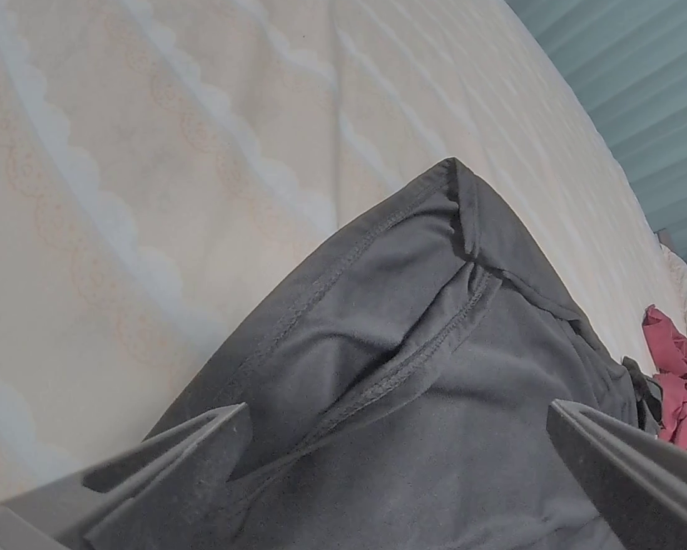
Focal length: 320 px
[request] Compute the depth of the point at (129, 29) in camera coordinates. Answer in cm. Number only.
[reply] 13.8
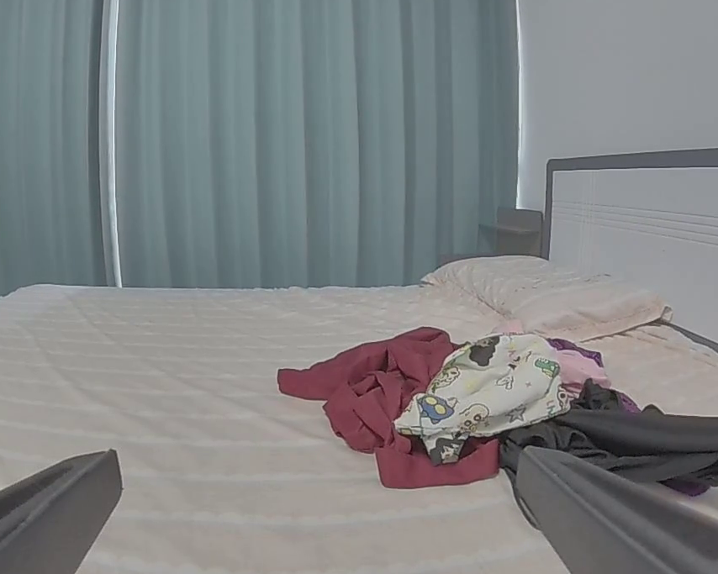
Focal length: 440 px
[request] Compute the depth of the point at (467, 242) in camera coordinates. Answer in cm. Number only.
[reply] 199.3
